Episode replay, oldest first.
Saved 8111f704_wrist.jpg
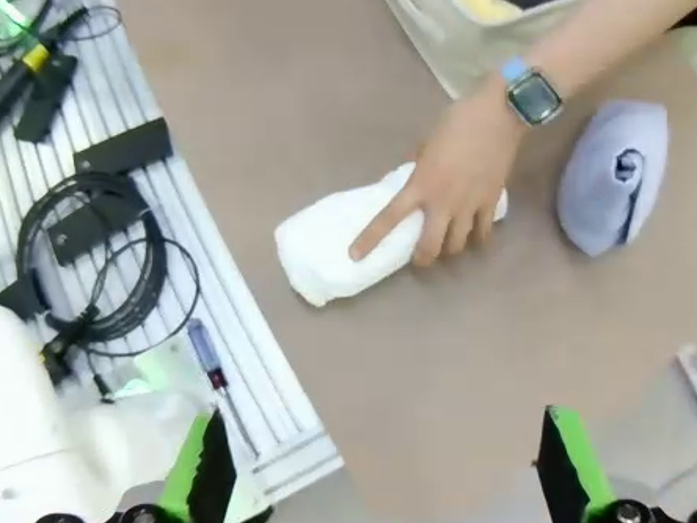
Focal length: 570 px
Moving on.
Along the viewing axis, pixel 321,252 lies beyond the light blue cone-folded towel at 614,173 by 11.0 cm.
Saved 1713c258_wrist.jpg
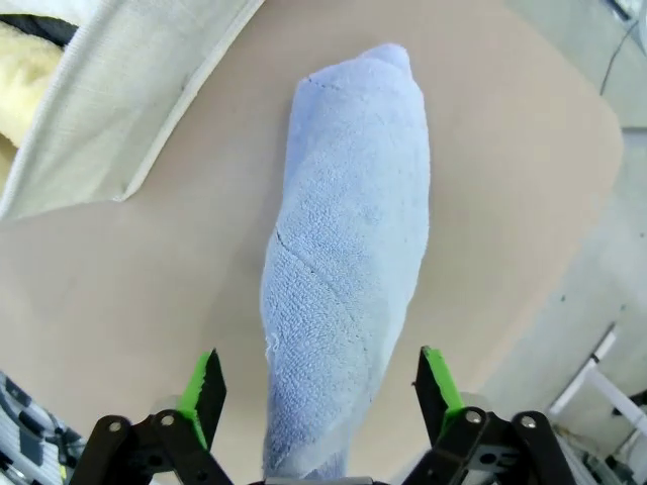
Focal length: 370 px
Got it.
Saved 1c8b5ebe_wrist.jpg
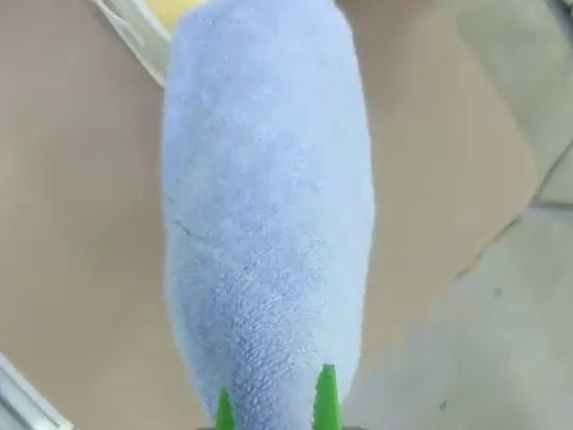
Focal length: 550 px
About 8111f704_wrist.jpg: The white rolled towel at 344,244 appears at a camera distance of 49.7 cm.
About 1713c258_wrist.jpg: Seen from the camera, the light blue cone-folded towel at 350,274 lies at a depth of 15.3 cm.
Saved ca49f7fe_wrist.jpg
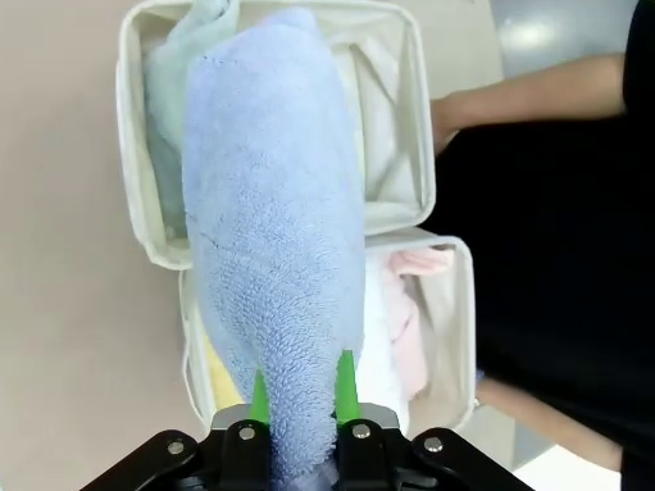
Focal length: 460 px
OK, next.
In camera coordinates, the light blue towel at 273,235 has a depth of 15.3 cm.
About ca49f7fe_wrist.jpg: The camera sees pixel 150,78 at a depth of 34.6 cm.
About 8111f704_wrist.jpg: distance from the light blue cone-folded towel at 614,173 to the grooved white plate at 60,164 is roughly 73.8 cm
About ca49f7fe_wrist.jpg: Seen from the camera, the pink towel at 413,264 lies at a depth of 49.1 cm.
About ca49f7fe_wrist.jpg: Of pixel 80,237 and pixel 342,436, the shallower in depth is pixel 342,436.
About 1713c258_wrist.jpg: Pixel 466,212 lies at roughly 26.8 cm from the camera.
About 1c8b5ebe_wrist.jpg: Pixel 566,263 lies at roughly 184.3 cm from the camera.
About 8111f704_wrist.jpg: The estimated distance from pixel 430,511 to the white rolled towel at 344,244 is 26.6 cm.
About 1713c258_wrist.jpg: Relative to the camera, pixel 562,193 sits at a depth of 26.5 cm.
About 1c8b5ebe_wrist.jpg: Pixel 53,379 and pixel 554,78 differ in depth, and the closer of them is pixel 53,379.
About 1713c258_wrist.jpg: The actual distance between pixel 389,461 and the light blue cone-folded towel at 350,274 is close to 27.8 cm.
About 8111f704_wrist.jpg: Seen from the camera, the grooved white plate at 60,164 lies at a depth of 76.9 cm.
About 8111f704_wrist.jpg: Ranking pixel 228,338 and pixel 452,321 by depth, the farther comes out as pixel 228,338.
